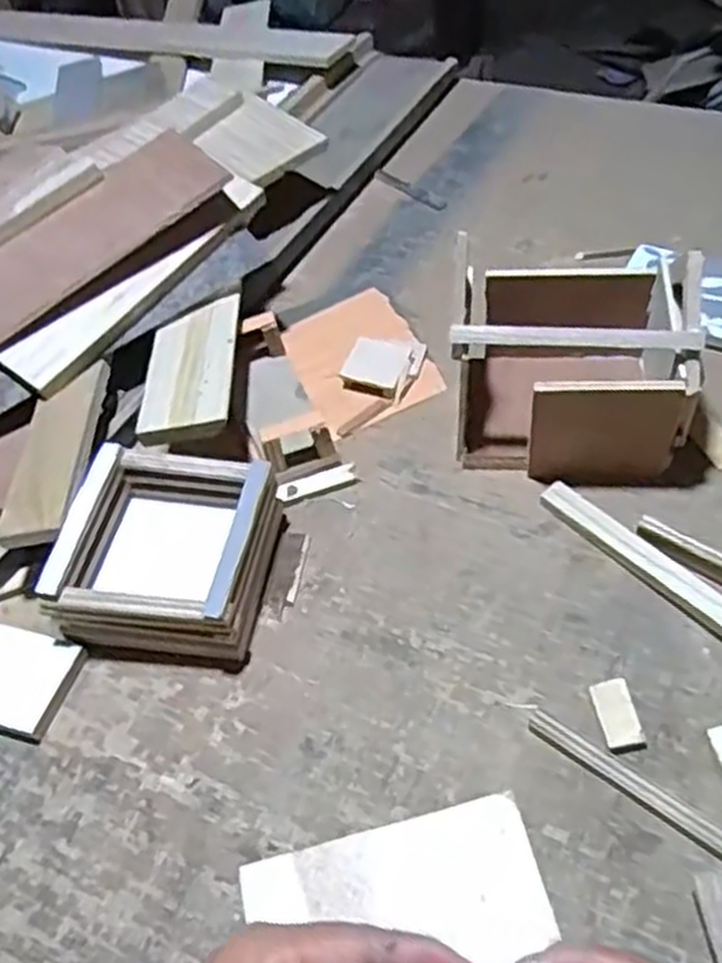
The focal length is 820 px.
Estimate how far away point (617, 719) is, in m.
0.56
